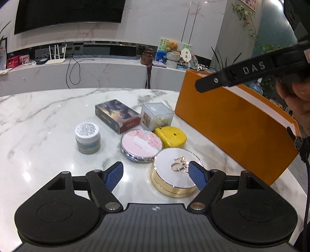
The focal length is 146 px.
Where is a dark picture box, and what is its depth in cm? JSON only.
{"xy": [117, 115], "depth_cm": 27.1}
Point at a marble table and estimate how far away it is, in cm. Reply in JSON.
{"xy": [38, 116], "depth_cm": 25.1}
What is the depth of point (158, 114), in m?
0.259
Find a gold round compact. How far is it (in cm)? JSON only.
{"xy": [177, 172], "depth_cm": 18.2}
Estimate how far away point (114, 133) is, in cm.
26.1
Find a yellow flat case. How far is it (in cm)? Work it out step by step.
Location: (171, 136)
Endpoints: (159, 137), (186, 136)
Size in the image = sqrt((186 - 159)^2 + (137 - 136)^2) = 27 px
Actual size ≈ 5.0 cm
Distance = focal length * actual size / size in the image = 146 * 5.0 / 27 = 27.0 cm
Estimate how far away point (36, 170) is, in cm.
15.4
